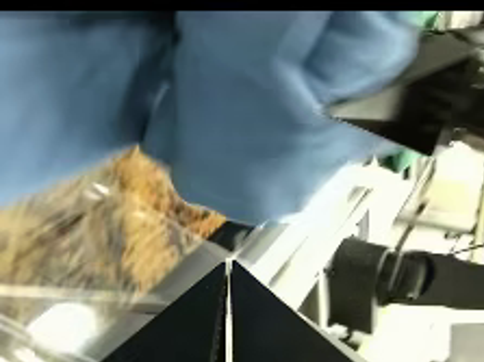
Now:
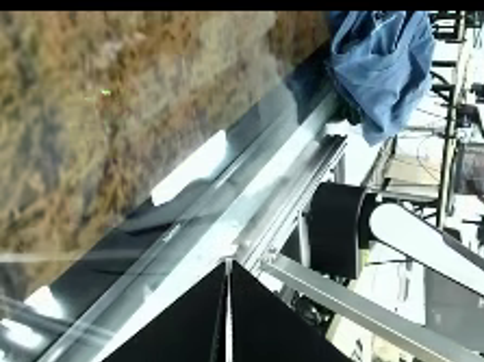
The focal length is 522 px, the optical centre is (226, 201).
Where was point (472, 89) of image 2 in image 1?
out of view
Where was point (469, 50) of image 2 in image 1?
out of view
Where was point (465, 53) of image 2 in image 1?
out of view
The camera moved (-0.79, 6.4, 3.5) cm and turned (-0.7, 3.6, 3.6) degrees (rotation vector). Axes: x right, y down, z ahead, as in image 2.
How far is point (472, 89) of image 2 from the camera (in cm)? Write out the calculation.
In image 1: out of view, so can't triangulate
Depth ~ 283.2 cm
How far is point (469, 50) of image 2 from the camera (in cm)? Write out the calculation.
In image 1: out of view, so can't triangulate
Depth ~ 260.2 cm
